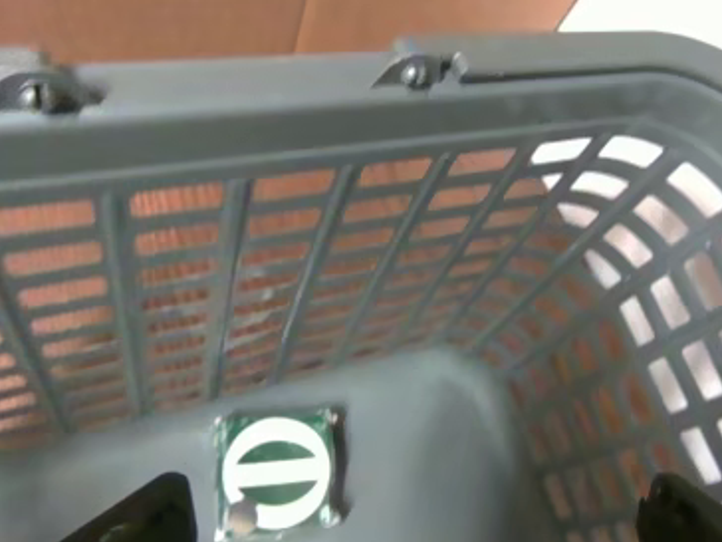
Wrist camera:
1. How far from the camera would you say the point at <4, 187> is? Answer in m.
Around 0.166 m
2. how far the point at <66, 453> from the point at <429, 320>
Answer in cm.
Around 20.5 cm
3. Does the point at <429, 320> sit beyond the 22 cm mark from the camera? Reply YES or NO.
YES
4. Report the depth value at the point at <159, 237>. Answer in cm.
Around 21.5 cm
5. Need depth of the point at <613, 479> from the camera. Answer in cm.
Around 33.1 cm
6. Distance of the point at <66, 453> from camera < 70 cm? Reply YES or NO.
YES
